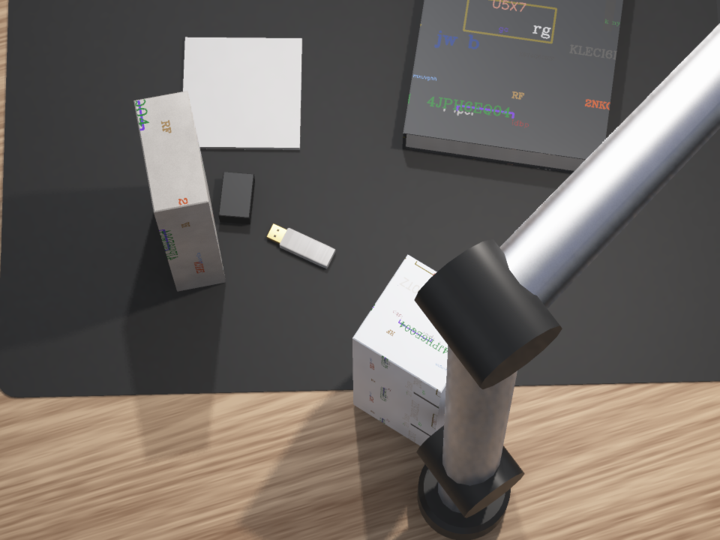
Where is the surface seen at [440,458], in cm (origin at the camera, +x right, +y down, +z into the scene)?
(5.5, 13.0, 141.0)

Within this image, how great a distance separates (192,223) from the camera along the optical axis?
56.89 inches

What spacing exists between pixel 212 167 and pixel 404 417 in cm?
26.9

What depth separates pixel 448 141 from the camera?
1598 millimetres

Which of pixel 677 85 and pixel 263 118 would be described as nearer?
pixel 677 85

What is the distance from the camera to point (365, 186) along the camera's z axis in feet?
5.30

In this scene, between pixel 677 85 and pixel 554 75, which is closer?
pixel 677 85

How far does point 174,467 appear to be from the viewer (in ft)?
5.08

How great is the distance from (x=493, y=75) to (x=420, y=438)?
11.59 inches

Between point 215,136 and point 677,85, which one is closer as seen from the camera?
point 677,85

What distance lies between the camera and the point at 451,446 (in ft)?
4.29

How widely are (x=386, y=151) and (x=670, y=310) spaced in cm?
25.5

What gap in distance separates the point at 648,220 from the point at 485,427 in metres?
0.43

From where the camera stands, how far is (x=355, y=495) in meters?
1.54

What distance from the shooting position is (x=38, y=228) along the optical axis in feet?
5.26

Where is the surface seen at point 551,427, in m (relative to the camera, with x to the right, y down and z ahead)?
(0.146, 0.120, 1.558)

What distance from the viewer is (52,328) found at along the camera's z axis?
1580mm
